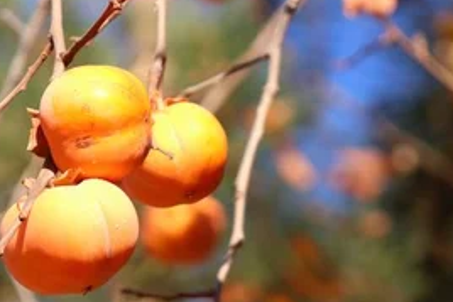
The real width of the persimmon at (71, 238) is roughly 6.4 cm.
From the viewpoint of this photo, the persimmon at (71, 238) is 77.9 cm away.
